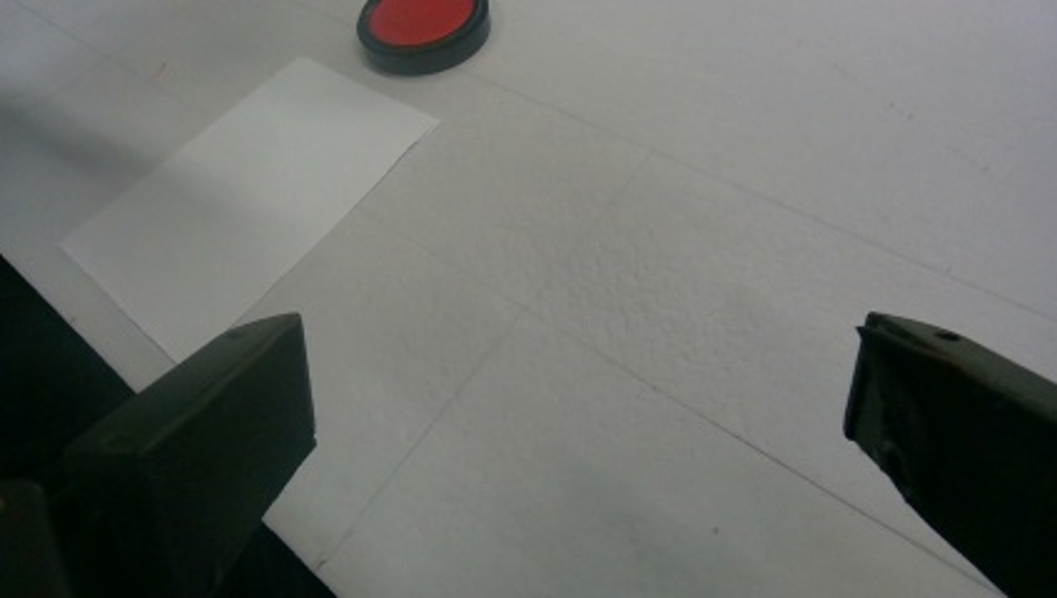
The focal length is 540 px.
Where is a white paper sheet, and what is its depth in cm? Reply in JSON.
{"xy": [193, 242], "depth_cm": 23.3}
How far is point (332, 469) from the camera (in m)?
0.178
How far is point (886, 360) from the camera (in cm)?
8.2
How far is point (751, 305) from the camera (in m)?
0.190
